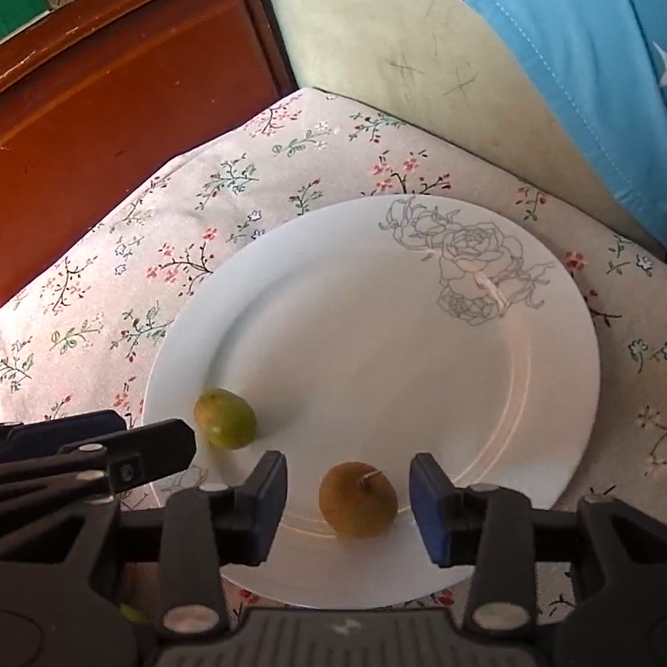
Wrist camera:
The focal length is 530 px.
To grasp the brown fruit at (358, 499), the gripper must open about three centimetres.
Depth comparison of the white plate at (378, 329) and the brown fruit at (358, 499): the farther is the white plate.
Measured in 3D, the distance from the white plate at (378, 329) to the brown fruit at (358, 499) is nine centimetres.
